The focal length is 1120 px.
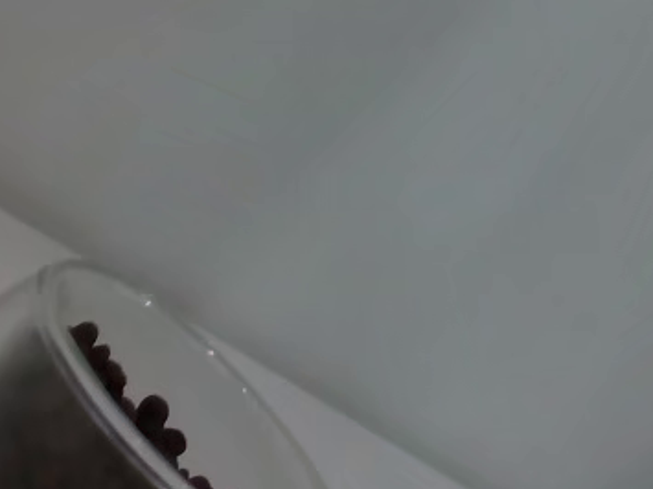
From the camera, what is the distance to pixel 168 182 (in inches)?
21.36

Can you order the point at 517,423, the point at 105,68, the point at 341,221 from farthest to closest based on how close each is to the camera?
1. the point at 517,423
2. the point at 341,221
3. the point at 105,68

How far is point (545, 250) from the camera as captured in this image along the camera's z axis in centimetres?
71.3

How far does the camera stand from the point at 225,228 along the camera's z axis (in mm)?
577

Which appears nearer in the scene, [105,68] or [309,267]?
[105,68]

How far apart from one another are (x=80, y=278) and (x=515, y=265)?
1.602 feet

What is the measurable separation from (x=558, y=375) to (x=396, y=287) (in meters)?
0.193

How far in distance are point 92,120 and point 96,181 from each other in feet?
0.107

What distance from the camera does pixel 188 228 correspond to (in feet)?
1.856

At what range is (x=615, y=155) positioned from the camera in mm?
688

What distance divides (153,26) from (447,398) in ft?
1.209

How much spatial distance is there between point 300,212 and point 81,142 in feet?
0.447

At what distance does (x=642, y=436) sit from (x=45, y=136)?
59.1 centimetres

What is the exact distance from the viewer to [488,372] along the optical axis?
76.2cm

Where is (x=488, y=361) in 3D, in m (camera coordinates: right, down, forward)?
(0.107, 0.078, 0.755)

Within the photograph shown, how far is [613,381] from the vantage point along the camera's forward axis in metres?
0.838

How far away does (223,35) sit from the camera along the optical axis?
510 mm

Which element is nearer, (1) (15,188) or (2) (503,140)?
(1) (15,188)

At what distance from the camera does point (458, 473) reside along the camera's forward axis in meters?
0.818

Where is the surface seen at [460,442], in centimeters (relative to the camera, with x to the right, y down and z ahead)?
(9.4, 14.0, 79.6)

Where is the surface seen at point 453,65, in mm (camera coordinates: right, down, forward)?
(65, -92, 586)

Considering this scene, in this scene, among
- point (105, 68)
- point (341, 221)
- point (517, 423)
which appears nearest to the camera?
point (105, 68)

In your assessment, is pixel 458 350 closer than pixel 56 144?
No
